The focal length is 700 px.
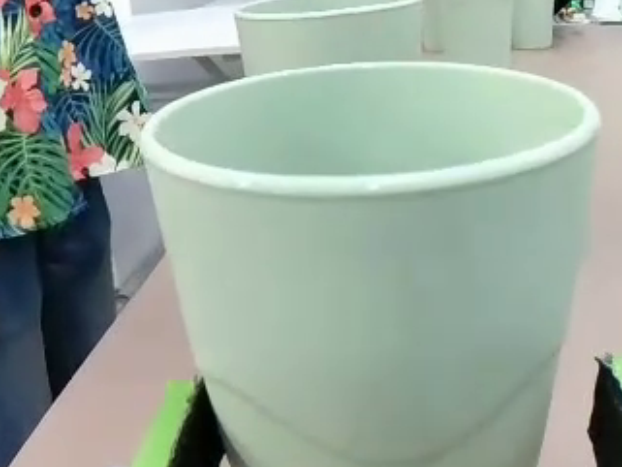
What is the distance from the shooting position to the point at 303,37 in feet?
0.929

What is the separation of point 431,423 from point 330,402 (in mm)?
17

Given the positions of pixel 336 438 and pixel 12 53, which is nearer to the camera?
pixel 336 438

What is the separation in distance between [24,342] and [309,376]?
667 mm

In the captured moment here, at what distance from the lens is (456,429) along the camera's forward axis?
0.111 meters

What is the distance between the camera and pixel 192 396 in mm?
129

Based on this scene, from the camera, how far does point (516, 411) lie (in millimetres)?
117

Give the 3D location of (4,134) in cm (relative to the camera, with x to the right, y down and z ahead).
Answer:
(-27.2, -8.3, 58.0)

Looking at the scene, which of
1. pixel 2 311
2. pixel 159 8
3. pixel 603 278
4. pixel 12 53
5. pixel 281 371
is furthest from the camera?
pixel 159 8

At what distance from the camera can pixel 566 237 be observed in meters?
0.102

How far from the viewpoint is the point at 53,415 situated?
30.9cm

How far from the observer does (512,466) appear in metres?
0.123

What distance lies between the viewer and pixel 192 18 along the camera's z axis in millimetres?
1607

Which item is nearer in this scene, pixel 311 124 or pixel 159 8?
pixel 311 124

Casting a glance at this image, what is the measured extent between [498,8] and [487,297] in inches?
25.20

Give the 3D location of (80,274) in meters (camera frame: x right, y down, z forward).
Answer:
(-0.264, 0.049, 0.778)

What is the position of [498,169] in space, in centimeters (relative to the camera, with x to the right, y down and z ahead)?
(2.4, -0.8, 8.7)

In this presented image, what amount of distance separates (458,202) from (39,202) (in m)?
0.593

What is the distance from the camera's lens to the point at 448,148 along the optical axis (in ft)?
0.461

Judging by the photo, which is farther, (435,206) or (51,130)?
(51,130)

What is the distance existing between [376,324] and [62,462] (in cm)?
23.3

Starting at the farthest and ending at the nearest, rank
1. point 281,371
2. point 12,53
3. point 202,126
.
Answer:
point 12,53 → point 202,126 → point 281,371

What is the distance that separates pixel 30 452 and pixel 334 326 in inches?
9.54
